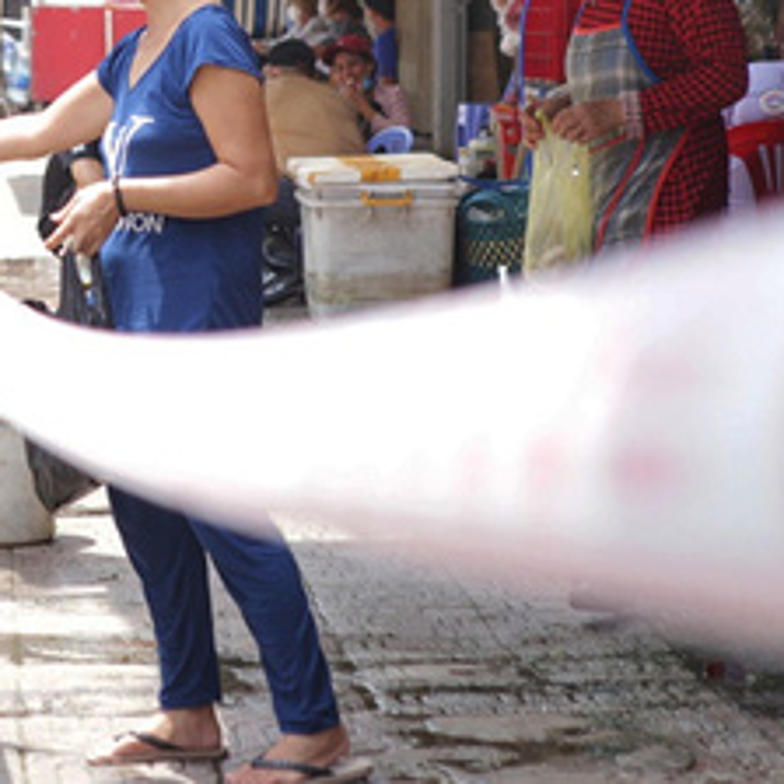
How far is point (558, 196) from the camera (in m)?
6.17
